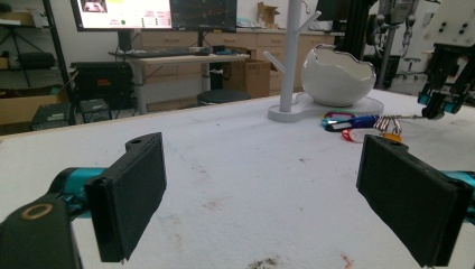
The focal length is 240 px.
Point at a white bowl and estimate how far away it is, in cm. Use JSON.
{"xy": [338, 77], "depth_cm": 41.6}
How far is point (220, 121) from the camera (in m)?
0.429
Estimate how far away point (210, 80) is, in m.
2.117
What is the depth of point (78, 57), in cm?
228.5
